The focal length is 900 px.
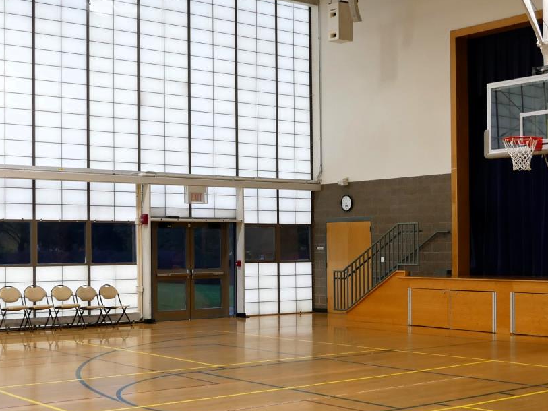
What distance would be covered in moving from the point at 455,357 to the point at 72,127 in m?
9.71

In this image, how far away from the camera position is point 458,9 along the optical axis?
18.4 metres

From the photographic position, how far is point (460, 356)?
12.5 m

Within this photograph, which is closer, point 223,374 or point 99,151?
point 223,374

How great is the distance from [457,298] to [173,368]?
6.80 meters

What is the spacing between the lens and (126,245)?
62.5ft

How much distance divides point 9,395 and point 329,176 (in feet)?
42.4

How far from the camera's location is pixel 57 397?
9.36 metres

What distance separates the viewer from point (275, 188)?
20.8 m

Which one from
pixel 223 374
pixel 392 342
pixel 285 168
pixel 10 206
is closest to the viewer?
pixel 223 374

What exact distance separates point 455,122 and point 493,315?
4.48 metres

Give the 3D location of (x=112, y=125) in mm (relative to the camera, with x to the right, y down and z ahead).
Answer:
(-3328, -1651, 18922)

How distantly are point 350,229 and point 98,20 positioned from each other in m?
7.17

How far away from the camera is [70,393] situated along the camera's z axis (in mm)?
9614

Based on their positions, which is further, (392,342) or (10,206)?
(10,206)

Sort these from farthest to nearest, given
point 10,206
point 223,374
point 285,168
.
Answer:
point 285,168, point 10,206, point 223,374

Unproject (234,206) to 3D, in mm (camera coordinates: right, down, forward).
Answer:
(-904, 29, 20799)

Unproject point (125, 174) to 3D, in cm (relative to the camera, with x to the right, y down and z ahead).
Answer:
(-303, -63, 1859)

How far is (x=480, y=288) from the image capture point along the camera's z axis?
16.1m

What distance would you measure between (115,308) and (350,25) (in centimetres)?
768

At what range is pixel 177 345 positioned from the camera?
14.5m

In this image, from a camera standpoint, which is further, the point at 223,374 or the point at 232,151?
the point at 232,151

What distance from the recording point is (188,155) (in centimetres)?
1993
